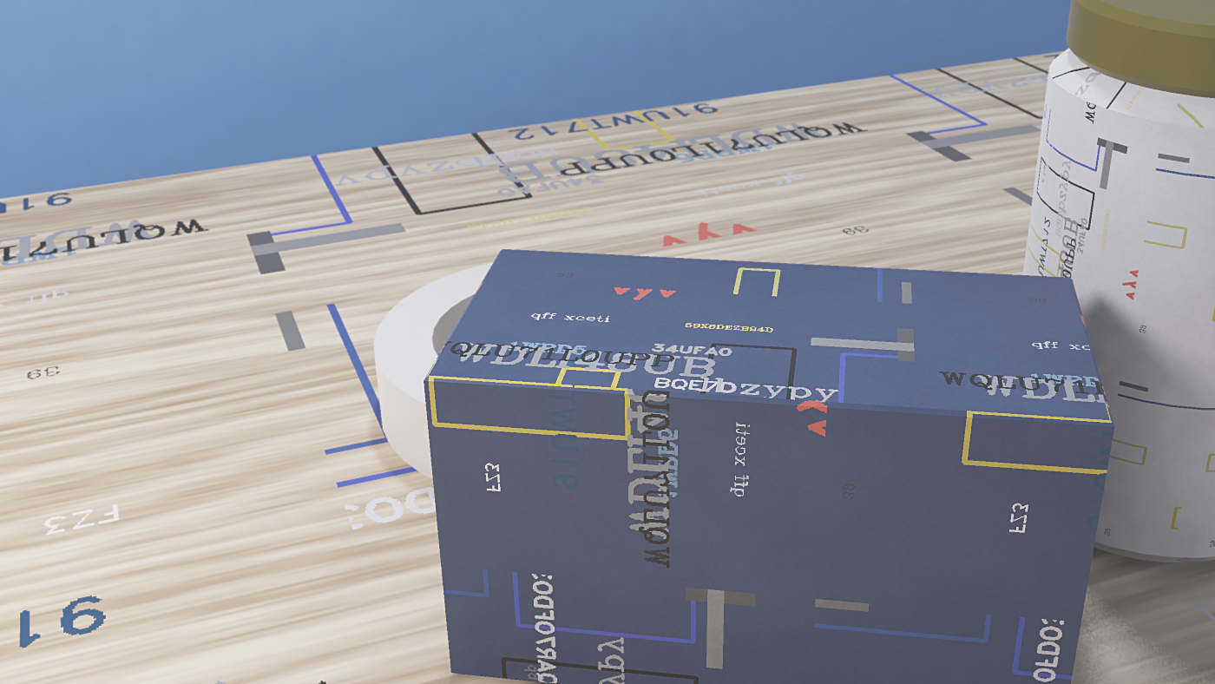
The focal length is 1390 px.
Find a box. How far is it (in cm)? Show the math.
Position in the image: (765, 473)
Opposite edges: (432, 461), (1102, 494)
Size in pixels = √((1102 - 432)² + (494 - 461)²) = 671 px
True size ≈ 13.2 cm
Depth = focal length · true size / size in pixels = 1390 · 13.2 / 671 = 27.3 cm
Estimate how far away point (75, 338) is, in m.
0.465
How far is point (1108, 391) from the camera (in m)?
0.324
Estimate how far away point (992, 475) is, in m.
0.266
